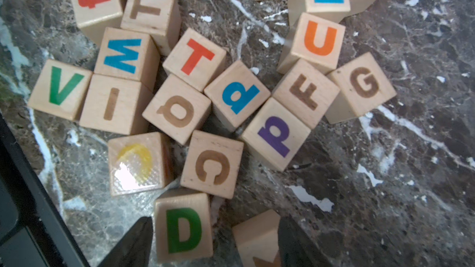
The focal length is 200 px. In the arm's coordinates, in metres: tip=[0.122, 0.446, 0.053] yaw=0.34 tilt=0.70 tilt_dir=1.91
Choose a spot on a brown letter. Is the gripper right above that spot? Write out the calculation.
Brown letter: at (259, 247)
Going straight down, the gripper lands at: (215, 217)
Error right in the image ≈ 0.024 m
Error up in the image ≈ -0.013 m
Image right, in the arm's axes = (cos(yaw), sin(yaw)) = (cos(0.34), sin(0.34)) = (0.943, 0.333)
Image up, in the arm's axes = (-sin(yaw), cos(yaw)) = (-0.333, 0.943)
Move = error right × image right + error up × image up = 0.024 × (0.943, 0.333) + (-0.013) × (-0.333, 0.943) = (0.027, -0.004) m
Goal = tip + move = (0.122, 0.446) + (0.027, -0.004) = (0.149, 0.442) m
Length of the move = √(0.027² + (-0.004)²) = 0.027 m
Lined up (within 0.02 m)? 0.027 ≥ 0.02, so no
